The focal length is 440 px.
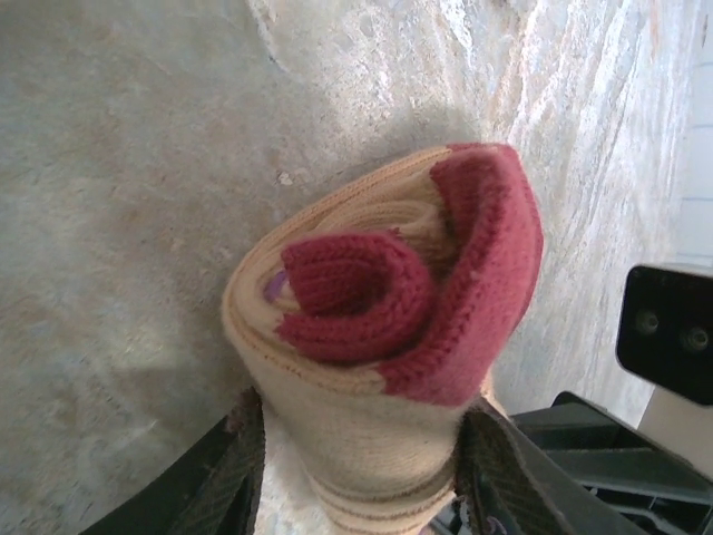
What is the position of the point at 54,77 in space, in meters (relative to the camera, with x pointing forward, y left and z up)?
(0.069, 0.048, 0.031)

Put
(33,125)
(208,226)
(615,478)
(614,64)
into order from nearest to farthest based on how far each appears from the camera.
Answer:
(33,125) < (208,226) < (615,478) < (614,64)

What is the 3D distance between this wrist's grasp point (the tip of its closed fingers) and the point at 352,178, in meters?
0.061

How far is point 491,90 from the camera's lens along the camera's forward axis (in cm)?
16.0

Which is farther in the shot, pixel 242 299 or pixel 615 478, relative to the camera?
pixel 615 478

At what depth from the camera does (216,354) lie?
9.5 cm

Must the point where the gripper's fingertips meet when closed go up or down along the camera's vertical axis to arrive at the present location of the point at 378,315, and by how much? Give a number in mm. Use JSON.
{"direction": "up", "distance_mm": 25}

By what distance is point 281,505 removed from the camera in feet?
0.371

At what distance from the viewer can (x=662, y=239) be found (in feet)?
1.286

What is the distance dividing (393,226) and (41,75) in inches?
2.69

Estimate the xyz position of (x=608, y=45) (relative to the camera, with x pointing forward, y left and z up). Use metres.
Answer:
(0.239, -0.141, 0.124)

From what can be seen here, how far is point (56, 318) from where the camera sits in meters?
0.073

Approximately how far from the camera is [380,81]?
0.393 feet

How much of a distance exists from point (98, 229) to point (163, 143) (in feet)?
0.065

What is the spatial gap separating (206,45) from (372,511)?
10.6 centimetres

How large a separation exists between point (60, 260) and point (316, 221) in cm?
5.2

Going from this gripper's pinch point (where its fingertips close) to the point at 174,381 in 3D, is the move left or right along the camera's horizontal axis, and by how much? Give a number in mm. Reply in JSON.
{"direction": "left", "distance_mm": 38}

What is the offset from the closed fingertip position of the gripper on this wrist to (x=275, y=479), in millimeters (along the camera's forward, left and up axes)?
(15, 22, -21)

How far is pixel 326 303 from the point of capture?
3.37 inches

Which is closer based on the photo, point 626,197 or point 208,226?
point 208,226

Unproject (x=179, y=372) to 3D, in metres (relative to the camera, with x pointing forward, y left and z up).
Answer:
(0.090, 0.036, -0.021)

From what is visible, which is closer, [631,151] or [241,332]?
[241,332]

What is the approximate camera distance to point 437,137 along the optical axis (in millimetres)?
141

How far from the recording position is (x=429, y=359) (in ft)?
0.239

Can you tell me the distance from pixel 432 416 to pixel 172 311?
0.055 metres

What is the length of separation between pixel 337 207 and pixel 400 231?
0.019m

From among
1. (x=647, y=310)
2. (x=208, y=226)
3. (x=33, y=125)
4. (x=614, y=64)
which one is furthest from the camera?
(x=614, y=64)
